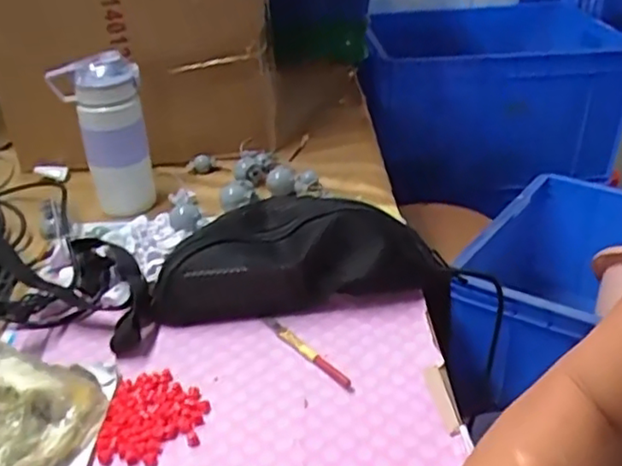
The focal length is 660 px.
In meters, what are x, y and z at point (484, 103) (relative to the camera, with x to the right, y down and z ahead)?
(0.407, -0.303, 1.556)

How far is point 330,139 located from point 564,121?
876 mm

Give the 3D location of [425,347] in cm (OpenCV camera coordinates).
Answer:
(10.1, 10.2, 58.5)

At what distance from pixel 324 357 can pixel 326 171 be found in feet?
1.295

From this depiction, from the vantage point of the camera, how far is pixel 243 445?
49.6 cm

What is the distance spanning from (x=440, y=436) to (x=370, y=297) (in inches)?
6.84

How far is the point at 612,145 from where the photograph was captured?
5.887 ft

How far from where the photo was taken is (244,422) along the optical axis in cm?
51.6

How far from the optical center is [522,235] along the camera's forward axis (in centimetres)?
126.8

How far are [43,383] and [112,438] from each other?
0.070 metres

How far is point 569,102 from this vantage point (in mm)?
1683

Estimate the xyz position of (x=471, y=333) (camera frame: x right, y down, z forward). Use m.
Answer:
(0.220, 0.138, 0.912)

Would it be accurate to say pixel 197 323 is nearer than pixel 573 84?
Yes

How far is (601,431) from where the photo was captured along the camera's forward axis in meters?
0.342

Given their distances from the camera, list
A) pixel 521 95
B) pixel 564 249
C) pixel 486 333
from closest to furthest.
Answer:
pixel 486 333, pixel 564 249, pixel 521 95

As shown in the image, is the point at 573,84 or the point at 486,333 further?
the point at 573,84

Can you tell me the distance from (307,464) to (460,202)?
114.4 cm

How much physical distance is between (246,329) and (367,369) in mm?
124

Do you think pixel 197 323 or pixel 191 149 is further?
pixel 191 149

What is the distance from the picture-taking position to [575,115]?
5.589 feet

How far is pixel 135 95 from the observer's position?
0.863m

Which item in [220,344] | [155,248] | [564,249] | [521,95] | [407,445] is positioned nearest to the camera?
[407,445]

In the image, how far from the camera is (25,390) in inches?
19.28
